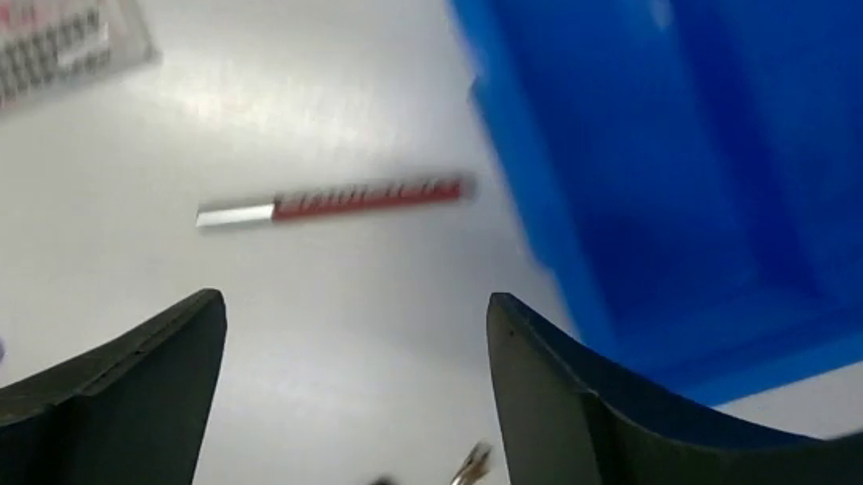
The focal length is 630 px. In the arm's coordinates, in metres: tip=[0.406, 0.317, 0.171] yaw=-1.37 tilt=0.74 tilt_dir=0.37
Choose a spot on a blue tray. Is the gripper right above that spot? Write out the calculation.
Blue tray: at (666, 5)
Going straight down, the gripper lands at: (419, 219)
Error right in the picture ~ 0.109 m
Error up in the picture ~ 0.097 m
Picture right, in the arm's axes = (cos(yaw), sin(yaw)) = (cos(-1.37), sin(-1.37)) = (0.199, -0.980)
Picture up, in the arm's axes = (-sin(yaw), cos(yaw)) = (0.980, 0.199)
Move = error right * picture right + error up * picture up = 0.109 * (0.199, -0.980) + 0.097 * (0.980, 0.199) = (0.117, -0.088) m
New position = tip + move = (0.406, 0.317) + (0.117, -0.088) = (0.523, 0.229) m
Length of the move = sqrt(0.117**2 + (-0.088)**2) = 0.146 m
Lined up (within 0.02 m)? 0.146 >= 0.02, so no
